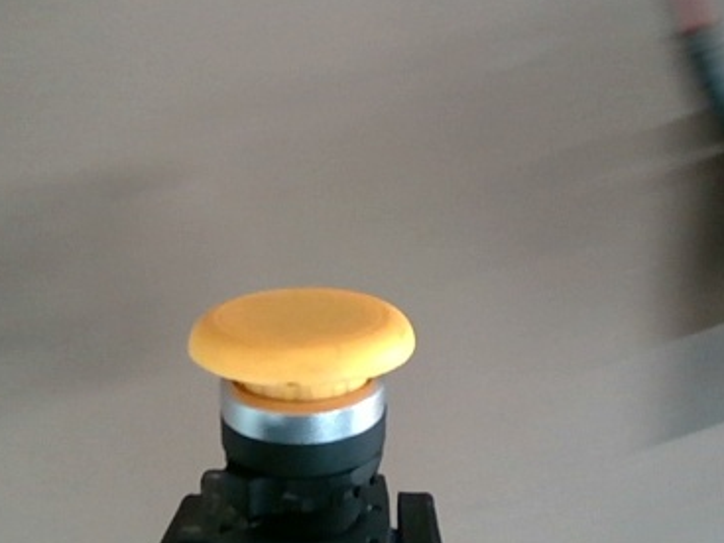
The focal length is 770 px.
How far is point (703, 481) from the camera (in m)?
0.427
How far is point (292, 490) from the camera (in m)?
0.126
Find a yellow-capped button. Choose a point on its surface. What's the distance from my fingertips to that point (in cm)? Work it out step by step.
Where the fingertips would meet: at (308, 536), depth ≈ 16.4 cm
Yellow-capped button: at (313, 343), depth ≈ 12.8 cm
Forward = object depth − fingertip depth = 12.8 − 16.4 = -3.6 cm
Right of the fingertips ≈ 0.3 cm
Down from the fingertips ≈ -4.6 cm
Total distance = √(forward² + right² + down²) = √((-3.6)² + 0.3² + (-4.6)²) = 5.8 cm
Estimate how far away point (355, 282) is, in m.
0.290
